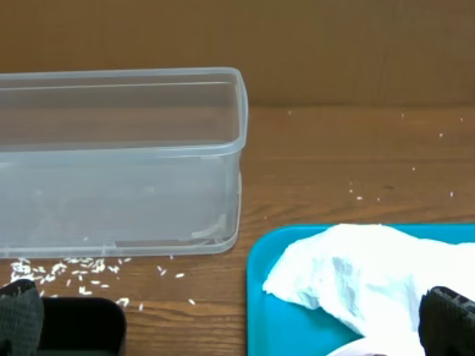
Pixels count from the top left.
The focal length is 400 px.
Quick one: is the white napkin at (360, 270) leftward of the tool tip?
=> no
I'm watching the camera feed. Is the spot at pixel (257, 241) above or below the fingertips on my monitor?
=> above
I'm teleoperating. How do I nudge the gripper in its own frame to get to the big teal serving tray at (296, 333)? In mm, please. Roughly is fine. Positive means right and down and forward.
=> (+43, +150, +119)
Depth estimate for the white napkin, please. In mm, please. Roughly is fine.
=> 264
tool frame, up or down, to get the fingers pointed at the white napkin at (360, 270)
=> down
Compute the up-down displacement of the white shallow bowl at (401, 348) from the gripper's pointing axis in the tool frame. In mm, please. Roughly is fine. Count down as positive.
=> +135
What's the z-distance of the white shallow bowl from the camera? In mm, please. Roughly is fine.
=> 239
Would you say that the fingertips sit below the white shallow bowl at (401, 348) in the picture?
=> no
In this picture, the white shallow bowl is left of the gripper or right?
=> right
